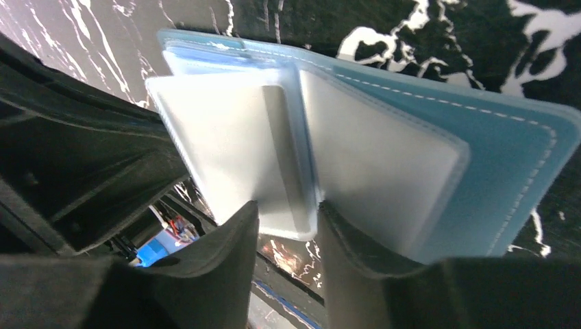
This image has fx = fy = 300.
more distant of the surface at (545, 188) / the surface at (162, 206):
surface at (162, 206)
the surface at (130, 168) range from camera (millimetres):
130
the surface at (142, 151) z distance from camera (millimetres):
133
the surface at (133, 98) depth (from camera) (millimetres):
232
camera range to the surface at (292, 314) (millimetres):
335
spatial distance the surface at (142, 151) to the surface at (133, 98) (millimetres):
124
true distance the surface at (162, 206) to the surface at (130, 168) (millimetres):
302
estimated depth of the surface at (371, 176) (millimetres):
108
